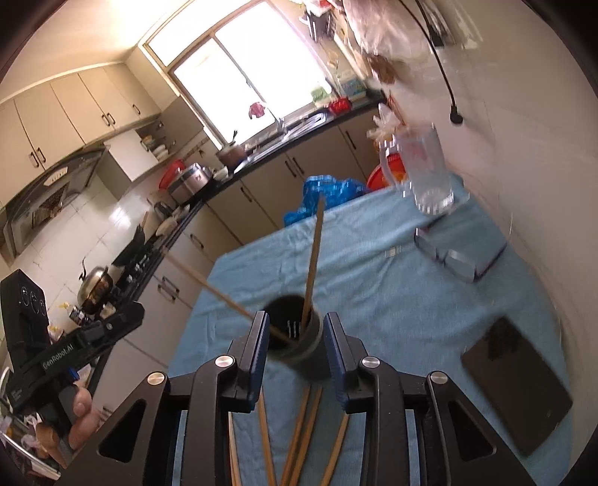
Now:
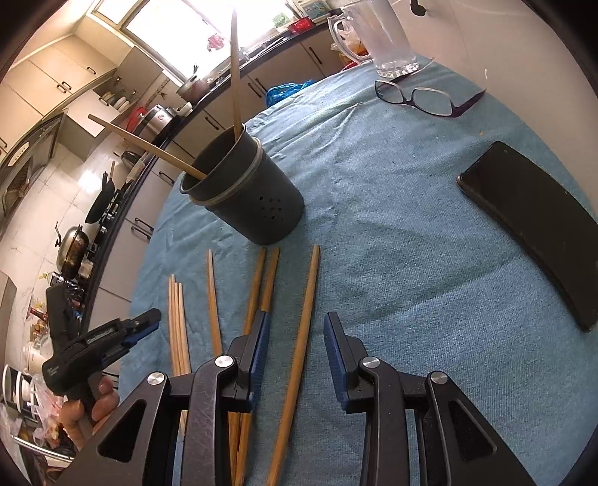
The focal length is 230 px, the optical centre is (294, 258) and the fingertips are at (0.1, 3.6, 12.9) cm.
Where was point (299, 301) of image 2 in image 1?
[336, 428]
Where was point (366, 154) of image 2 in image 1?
[398, 316]
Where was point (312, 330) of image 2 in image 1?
[344, 448]
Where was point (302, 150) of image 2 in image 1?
[345, 295]
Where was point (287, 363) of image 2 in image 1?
[325, 464]
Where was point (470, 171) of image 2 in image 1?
[472, 348]
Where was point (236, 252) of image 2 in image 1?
[284, 378]
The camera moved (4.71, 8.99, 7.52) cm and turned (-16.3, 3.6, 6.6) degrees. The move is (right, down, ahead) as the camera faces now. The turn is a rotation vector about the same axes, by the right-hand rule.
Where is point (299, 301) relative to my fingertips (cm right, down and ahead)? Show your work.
Same point in image 1: (336, 428)
Lens distortion: too large to triangulate
Depth by eye: about 18.3 cm
Right of the camera = (x - centre x) * depth / focal length = (299 - 294) * 18.3 / 230 = 0.4 cm
Down from the camera = (y - centre y) * depth / focal length = (301 - 258) * 18.3 / 230 = 3.4 cm
Offset = (right, down, depth) - fingertips = (0.4, 3.4, 18.3) - (0.1, 3.6, 12.9) = (0.3, -0.2, 5.4) cm
Would closing now pinch that exact spot? no
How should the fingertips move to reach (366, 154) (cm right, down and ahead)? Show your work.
Same point in image 1: (398, 316)
Lens distortion: too large to triangulate
Depth by eye: about 21.6 cm
Right of the camera: about 7.5 cm
Down from the camera: about -10.9 cm
Offset = (right, down, depth) - fingertips = (7.5, -10.9, 21.6) - (0.1, 3.6, 12.9) = (7.4, -14.5, 8.7) cm
Would closing now pinch that exact spot? no
